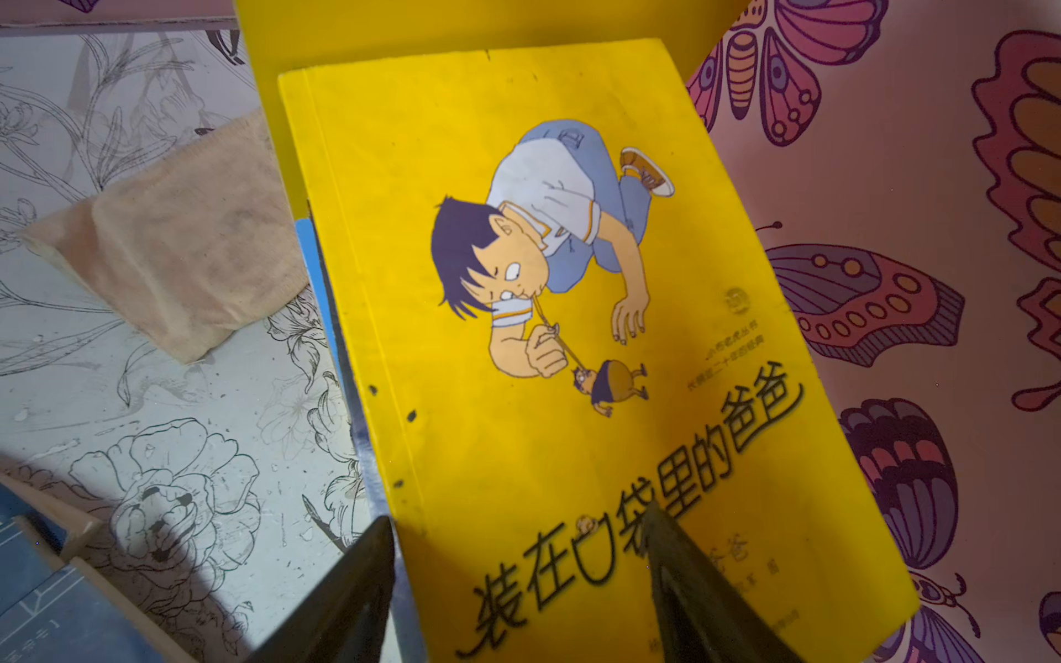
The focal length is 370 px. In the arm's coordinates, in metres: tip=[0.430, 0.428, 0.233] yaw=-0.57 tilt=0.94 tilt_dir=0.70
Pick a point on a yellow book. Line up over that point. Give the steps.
Yellow book: at (580, 357)
Spot straight below the gripper: (512, 535)
Gap right in the image ≈ 0.019 m
Gap up in the image ≈ 0.044 m
Image right, in the arm's axes = (cos(yaw), sin(yaw)) = (cos(-0.57), sin(-0.57)) = (0.842, -0.540)
Image up, in the arm's axes = (-sin(yaw), cos(yaw)) = (0.540, 0.842)
Move = gap right · image right + gap up · image up = 0.019 · (0.842, -0.540) + 0.044 · (0.540, 0.842) = (0.040, 0.027) m
Goal = tip + move = (0.430, 0.428) + (0.040, 0.027) = (0.470, 0.455) m
Distance to move = √(0.040² + 0.027²) = 0.048 m
Lined up already (within 0.02 m)? 0.048 ≥ 0.02, so no
